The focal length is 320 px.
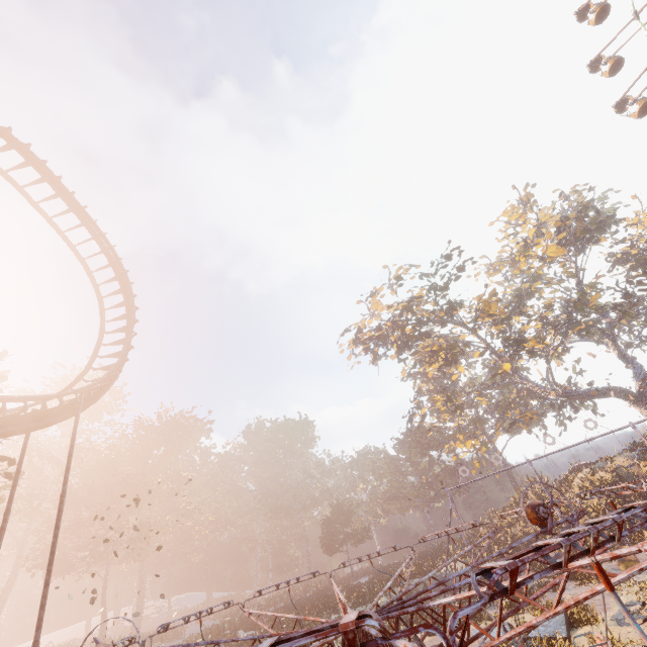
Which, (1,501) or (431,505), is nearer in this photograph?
(1,501)

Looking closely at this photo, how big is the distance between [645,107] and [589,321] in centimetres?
2111

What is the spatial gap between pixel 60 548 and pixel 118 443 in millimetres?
23506

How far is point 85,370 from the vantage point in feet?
55.1

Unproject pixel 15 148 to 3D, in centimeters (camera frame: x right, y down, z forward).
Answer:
(-1449, -826, 1523)

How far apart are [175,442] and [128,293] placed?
166ft

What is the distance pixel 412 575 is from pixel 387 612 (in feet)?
94.3

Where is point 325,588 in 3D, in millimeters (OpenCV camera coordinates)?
(181, 31633, 38562)

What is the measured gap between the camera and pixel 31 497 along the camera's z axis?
144 ft

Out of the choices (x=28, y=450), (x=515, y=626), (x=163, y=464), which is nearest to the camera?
(x=515, y=626)

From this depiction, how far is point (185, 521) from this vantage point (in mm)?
62531

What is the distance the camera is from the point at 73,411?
14.2m

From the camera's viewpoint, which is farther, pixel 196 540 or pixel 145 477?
pixel 196 540

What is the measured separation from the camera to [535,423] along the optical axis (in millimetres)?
53281

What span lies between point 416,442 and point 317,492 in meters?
20.6

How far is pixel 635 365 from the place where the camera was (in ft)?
103

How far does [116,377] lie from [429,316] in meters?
25.9

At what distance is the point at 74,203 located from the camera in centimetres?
1714

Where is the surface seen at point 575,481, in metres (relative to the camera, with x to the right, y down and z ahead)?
(21.26, 13.33, 27.27)

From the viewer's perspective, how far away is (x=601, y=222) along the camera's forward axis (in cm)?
3481

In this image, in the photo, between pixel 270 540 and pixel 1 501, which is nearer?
pixel 1 501

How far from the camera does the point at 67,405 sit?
13.4 meters

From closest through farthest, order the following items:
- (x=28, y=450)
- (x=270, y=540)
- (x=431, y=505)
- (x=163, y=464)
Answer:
(x=28, y=450) < (x=431, y=505) < (x=163, y=464) < (x=270, y=540)
